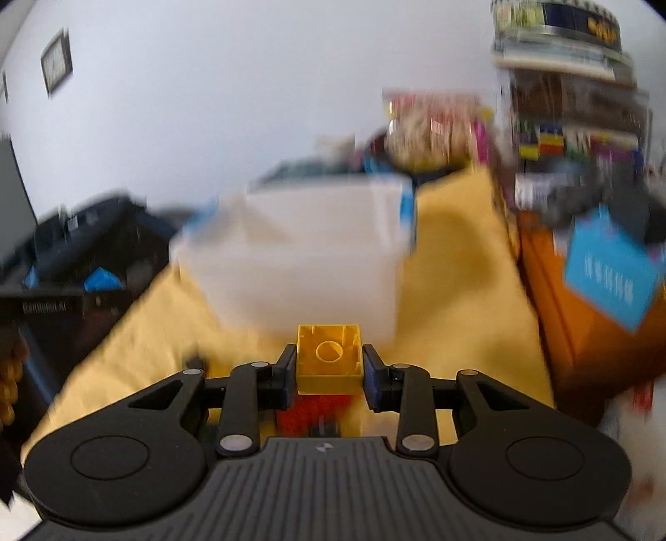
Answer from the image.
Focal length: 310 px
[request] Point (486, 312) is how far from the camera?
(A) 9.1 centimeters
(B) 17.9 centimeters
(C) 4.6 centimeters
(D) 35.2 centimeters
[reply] D
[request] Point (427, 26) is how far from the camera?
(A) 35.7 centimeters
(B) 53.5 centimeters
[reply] B
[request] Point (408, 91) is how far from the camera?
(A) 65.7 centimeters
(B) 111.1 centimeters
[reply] A
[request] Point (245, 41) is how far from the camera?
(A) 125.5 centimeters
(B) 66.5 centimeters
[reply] B
